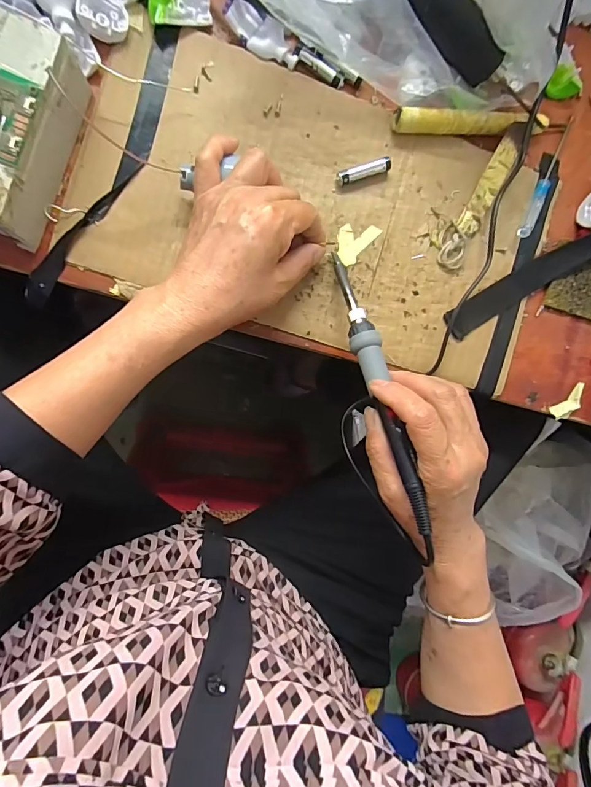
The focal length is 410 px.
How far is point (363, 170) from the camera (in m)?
0.315
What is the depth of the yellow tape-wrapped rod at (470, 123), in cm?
32.3
